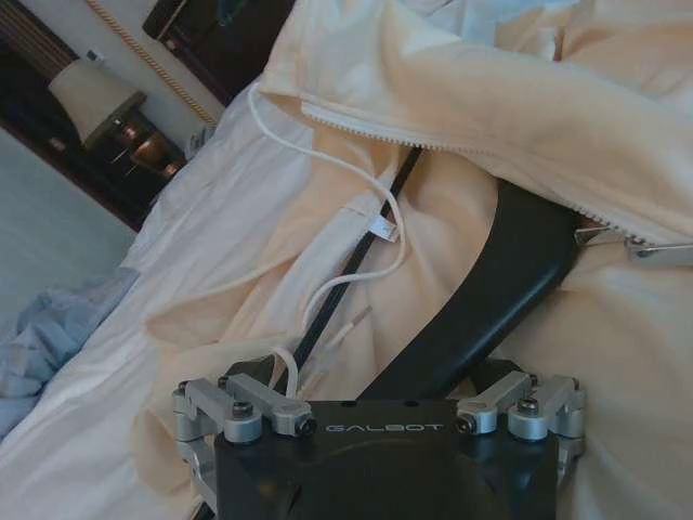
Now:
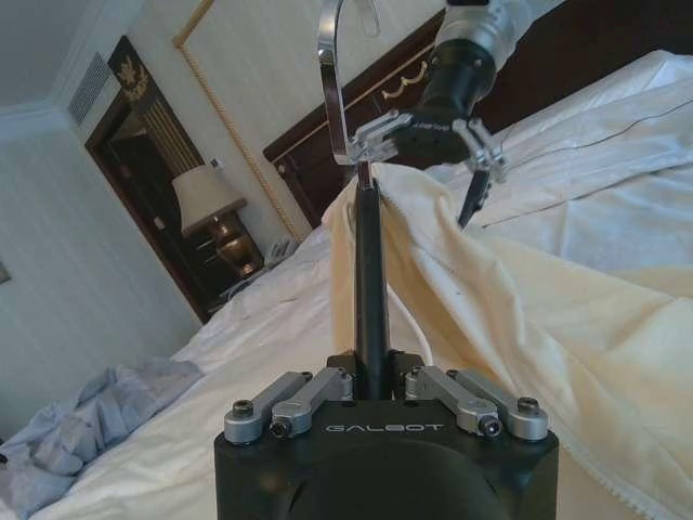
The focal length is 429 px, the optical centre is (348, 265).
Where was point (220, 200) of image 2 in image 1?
[113, 99]
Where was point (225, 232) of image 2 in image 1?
[133, 134]
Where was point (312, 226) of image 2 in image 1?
[224, 105]
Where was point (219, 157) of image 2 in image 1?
[94, 47]
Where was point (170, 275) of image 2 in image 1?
[92, 198]
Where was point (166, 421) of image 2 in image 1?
[110, 323]
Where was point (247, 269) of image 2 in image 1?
[170, 170]
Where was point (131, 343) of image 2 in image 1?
[77, 277]
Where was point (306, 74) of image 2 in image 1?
out of view
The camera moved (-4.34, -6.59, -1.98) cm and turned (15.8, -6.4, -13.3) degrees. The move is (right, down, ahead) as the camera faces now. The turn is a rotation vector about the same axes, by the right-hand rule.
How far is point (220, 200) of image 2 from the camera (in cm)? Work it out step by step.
Same point in image 1: (113, 99)
Lens distortion: small
With the camera's turn undone = (113, 99) rotated by (-15.8, 6.4, 13.3) degrees = (212, 191)
Shift in y = 191 - 200 = -9 px, too small to triangulate
Depth by eye: about 249.2 cm
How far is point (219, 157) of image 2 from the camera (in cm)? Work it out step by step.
Same point in image 1: (94, 47)
Lens distortion: small
With the camera's turn undone = (94, 47) rotated by (-15.8, 6.4, 13.3) degrees = (211, 148)
Shift in y = 148 - 157 = -9 px, too small to triangulate
Depth by eye: about 271.1 cm
